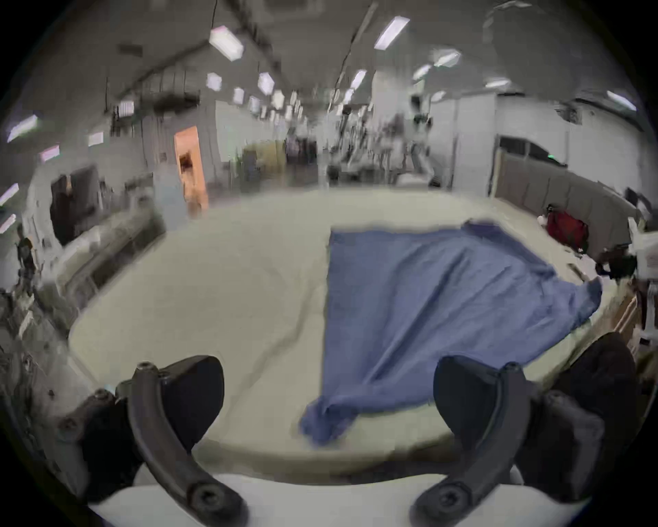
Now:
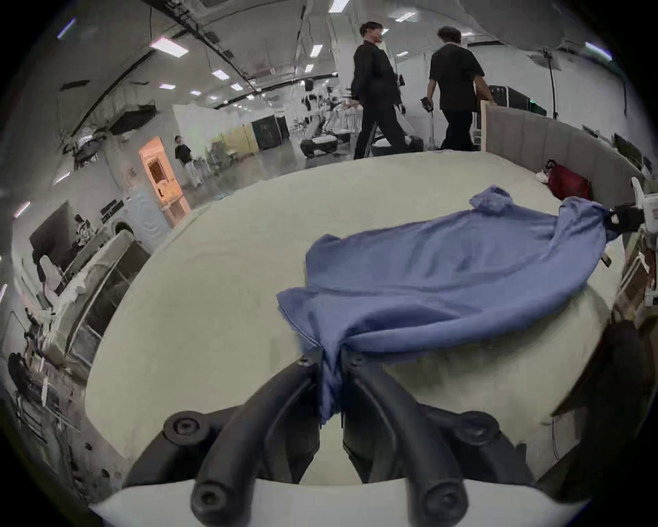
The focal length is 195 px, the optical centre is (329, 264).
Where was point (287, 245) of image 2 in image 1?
[313, 233]
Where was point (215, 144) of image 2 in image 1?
[246, 151]
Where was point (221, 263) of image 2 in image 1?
[253, 237]
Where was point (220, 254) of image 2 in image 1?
[251, 232]
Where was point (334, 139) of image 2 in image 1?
[359, 170]
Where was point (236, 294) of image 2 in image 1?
[266, 257]
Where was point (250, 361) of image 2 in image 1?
[272, 298]
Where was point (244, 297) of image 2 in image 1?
[273, 259]
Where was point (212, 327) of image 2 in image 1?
[240, 275]
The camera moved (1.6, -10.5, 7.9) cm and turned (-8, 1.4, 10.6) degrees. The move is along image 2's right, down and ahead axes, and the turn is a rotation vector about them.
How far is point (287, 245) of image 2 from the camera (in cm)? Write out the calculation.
Match in image 1: (313, 233)
Lens distortion: small
Corrected for the turn = (313, 233) rotated by (8, -1.4, -10.6) degrees = (299, 208)
Parallax in y = 208 − 245 = -37 px
Pixels from centre = 208 − 264 = -56 px
Depth = (focal length × move down − pixels from centre × move ahead) / parallax = (195 × (-10.5) − (-56) × 7.9) / (-37) = (-2047.5 − (-442.4)) / (-37) = -1605.1 / (-37) = 43.4 cm
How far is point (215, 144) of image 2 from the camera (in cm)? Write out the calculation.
Match in image 1: (246, 151)
Lens distortion: too large to triangulate
Depth by eye ≈ 466.9 cm
